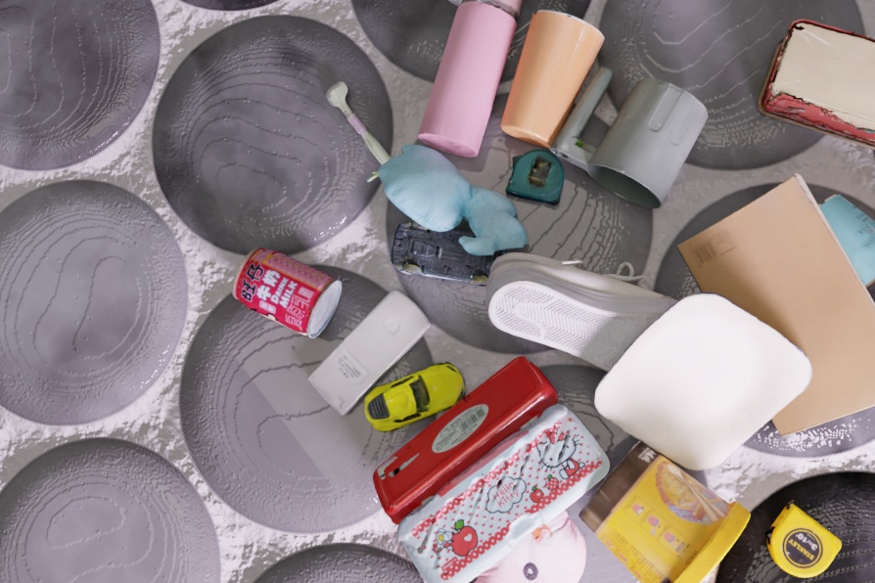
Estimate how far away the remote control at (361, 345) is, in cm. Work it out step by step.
Opposite edges: (415, 305), (323, 399)
Real size across the view ≈ 13.5 cm
Size in the image = √((415 - 323)² + (399 - 305)²) = 132 px
Focal length ≈ 900 px
Distance = focal length · real size / size in the image = 900 · 13.5 / 132 = 92.0 cm
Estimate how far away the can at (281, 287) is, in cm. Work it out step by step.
Opposite edges: (241, 267), (333, 314)
Real size across the view ≈ 10.6 cm
Size in the image = √((333 - 241)² + (314 - 267)²) = 103 px
Distance = focal length · real size / size in the image = 900 · 10.6 / 103 = 92.6 cm
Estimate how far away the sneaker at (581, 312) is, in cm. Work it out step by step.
Opposite edges: (493, 262), (654, 322)
Real size across the view ≈ 16.7 cm
Size in the image = √((654 - 493)² + (322 - 262)²) = 172 px
Distance = focal length · real size / size in the image = 900 · 16.7 / 172 = 87.4 cm
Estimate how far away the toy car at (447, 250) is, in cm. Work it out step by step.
Opposite edges: (390, 243), (494, 259)
Real size across the view ≈ 10.7 cm
Size in the image = √((494 - 390)² + (259 - 243)²) = 105 px
Distance = focal length · real size / size in the image = 900 · 10.7 / 105 = 91.7 cm
